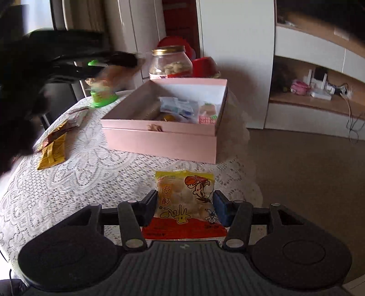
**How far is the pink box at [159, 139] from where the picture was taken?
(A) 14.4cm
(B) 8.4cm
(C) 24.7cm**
(C)

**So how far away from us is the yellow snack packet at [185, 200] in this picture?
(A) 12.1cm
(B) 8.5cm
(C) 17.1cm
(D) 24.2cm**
(A)

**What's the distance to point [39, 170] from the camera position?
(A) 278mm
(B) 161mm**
(A)

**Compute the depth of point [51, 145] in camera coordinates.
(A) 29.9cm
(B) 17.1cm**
(A)

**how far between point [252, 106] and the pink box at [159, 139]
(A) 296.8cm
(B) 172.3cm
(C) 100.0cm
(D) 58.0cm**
(C)

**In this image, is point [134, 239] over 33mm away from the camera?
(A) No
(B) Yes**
(B)

